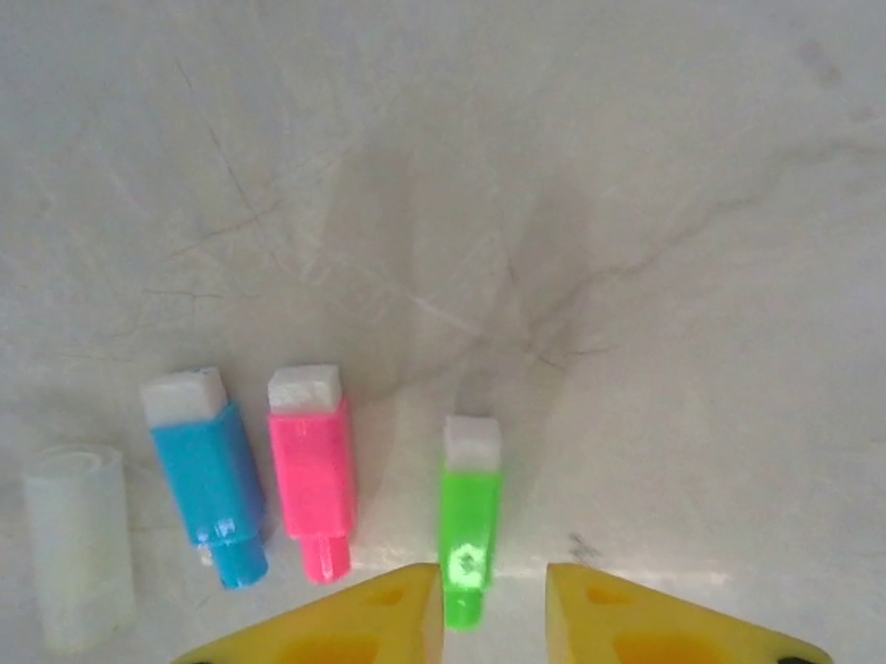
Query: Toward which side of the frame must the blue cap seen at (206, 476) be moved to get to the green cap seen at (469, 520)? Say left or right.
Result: Right.
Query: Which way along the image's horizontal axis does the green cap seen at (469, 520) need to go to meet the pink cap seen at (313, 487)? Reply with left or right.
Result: Left.
